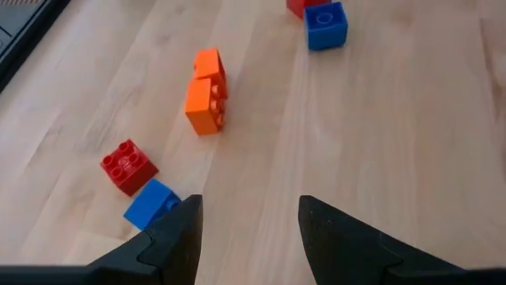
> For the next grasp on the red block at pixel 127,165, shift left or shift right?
Left, judging by the image.
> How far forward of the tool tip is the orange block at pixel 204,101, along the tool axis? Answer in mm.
126 mm.
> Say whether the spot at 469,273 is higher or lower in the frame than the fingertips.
The spot at 469,273 is lower in the frame.
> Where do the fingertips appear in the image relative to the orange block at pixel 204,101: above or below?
The fingertips appear below the orange block at pixel 204,101 in the image.
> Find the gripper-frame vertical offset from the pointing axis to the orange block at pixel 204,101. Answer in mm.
It's 24 mm up.
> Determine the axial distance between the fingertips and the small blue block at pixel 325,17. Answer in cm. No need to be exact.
About 18 cm.
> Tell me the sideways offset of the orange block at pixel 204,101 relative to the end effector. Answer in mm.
Approximately 25 mm to the left.
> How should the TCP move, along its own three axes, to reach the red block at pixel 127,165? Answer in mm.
The gripper should go 85 mm to the left, 23 mm down and 113 mm forward.
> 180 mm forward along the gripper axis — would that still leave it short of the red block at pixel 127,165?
No
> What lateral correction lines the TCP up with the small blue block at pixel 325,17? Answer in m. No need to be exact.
I'd say 0.08 m to the right.
